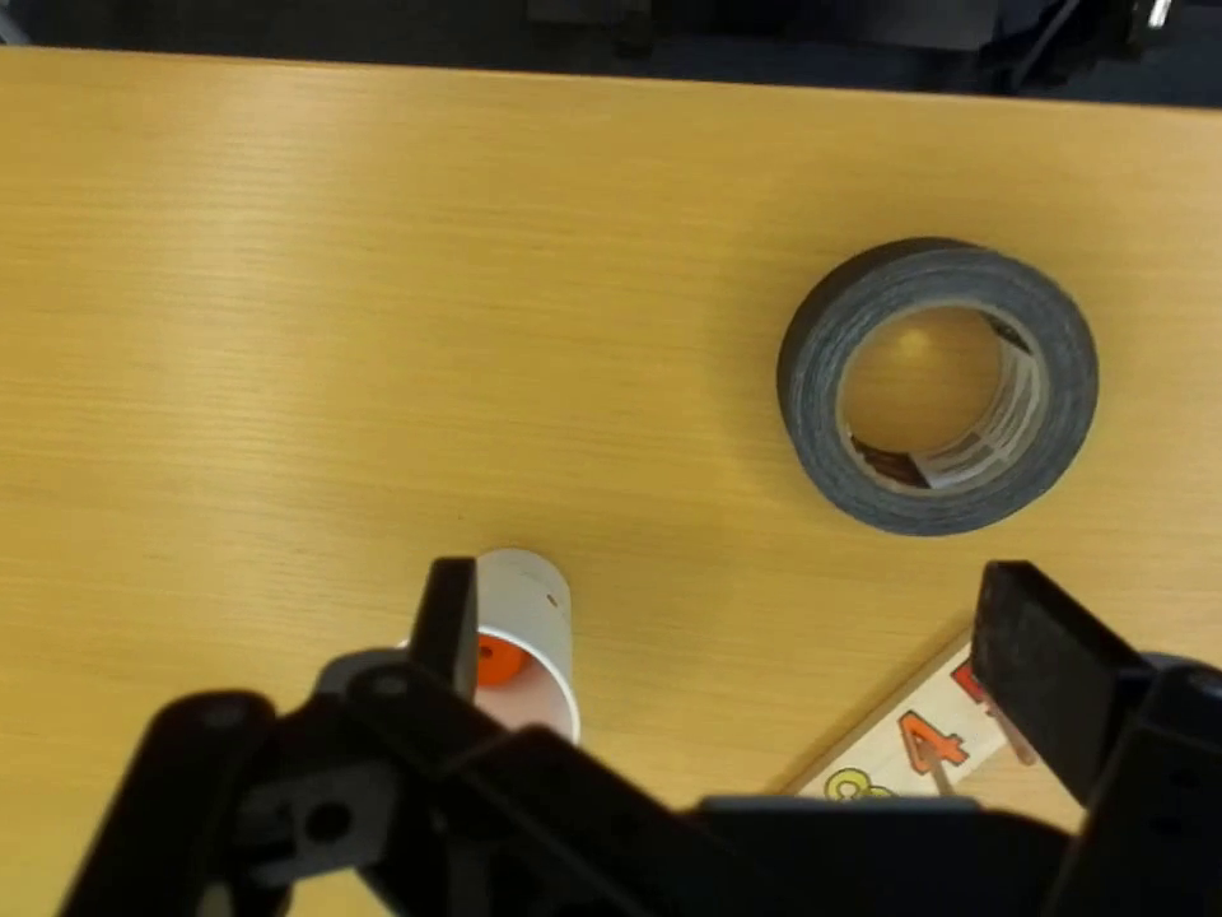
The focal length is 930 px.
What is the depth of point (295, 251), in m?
0.445
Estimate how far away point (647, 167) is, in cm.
41.3
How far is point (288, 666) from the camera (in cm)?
52.2
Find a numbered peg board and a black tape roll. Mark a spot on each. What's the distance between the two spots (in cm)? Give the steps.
Numbered peg board: at (932, 721), depth ≈ 47.2 cm
Black tape roll: at (942, 492), depth ≈ 39.6 cm
Gap across the image ≈ 12.1 cm
Depth gap = 47.2 − 39.6 = 7.6 cm
Total distance = √(gap across the image² + depth gap²) = √(12.1² + 7.6²) = 14.3 cm
